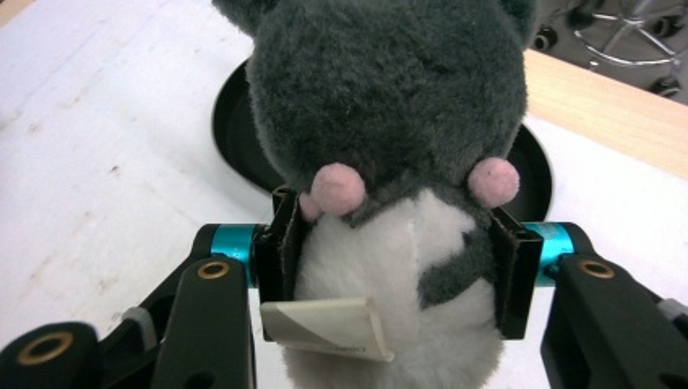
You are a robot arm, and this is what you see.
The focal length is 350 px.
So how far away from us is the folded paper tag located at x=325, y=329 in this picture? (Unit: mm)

The depth of the folded paper tag located at x=325, y=329 is 72 millimeters.

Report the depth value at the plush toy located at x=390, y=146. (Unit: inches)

The plush toy located at x=390, y=146 sits 2.8 inches from the camera.

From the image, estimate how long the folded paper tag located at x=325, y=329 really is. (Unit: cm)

The longest side of the folded paper tag located at x=325, y=329 is approximately 2.5 centimeters.

